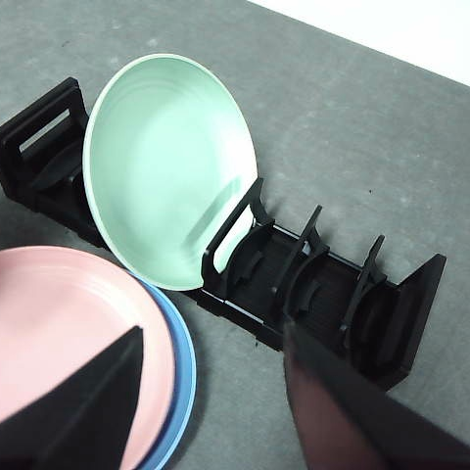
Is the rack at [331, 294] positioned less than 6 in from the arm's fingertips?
no
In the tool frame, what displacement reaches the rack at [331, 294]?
right: 4.5 in / down: 5.3 in / forward: 10.6 in
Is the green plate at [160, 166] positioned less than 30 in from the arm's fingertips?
yes
